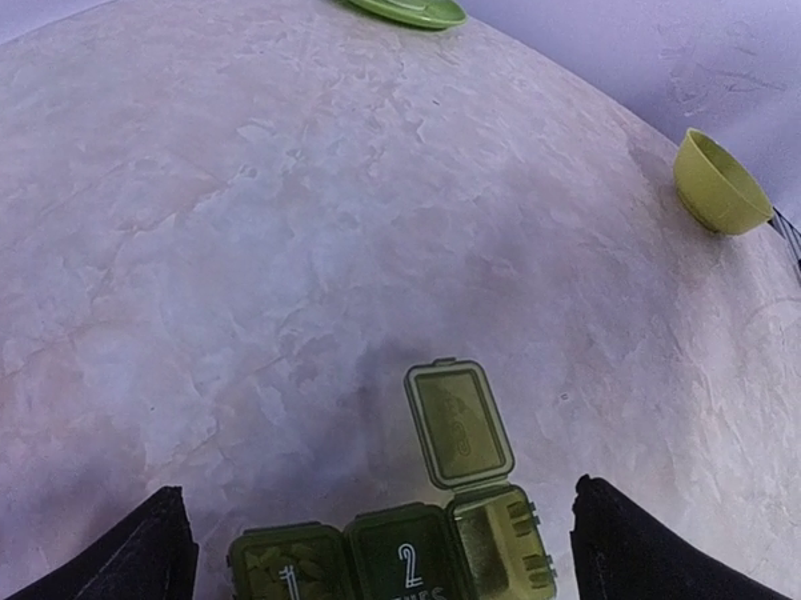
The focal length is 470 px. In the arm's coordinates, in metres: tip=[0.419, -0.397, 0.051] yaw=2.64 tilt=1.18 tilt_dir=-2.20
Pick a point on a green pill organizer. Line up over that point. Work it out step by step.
Green pill organizer: pixel (473, 550)
Going straight down, the gripper lands at: (362, 527)
Offset right in the picture ≈ 0.031 m
Offset up in the picture ≈ -0.006 m
Picture right, in the arm's axes = (cos(yaw), sin(yaw)) = (cos(2.64), sin(2.64)) = (-0.877, 0.481)
Picture up, in the arm's axes = (-sin(yaw), cos(yaw)) = (-0.481, -0.877)
Move = offset right × picture right + offset up × picture up = 0.031 × (-0.877, 0.481) + (-0.006) × (-0.481, -0.877) = (-0.024, 0.020) m
Target = tip + move = (0.419, -0.397) + (-0.024, 0.020) = (0.395, -0.377) m
Distance to move = √((-0.024)² + 0.020²) = 0.031 m
Lined up to begin with (within 0.02 m)? 0.031 ≥ 0.02, so no
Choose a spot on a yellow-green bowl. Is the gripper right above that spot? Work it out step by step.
Yellow-green bowl: pixel (719, 192)
Going straight down, the gripper lands at: (362, 527)
Offset right in the picture ≈ 0.294 m
Offset up in the picture ≈ 0.229 m
Picture right, in the arm's axes = (cos(yaw), sin(yaw)) = (cos(2.64), sin(2.64)) = (-0.877, 0.481)
Picture up, in the arm's axes = (-sin(yaw), cos(yaw)) = (-0.481, -0.877)
Move = offset right × picture right + offset up × picture up = 0.294 × (-0.877, 0.481) + 0.229 × (-0.481, -0.877) = (-0.368, -0.059) m
Target = tip + move = (0.419, -0.397) + (-0.368, -0.059) = (0.051, -0.456) m
Distance to move = √((-0.368)² + (-0.059)²) = 0.373 m
Lined up (within 0.02 m)? 0.373 ≥ 0.02, so no
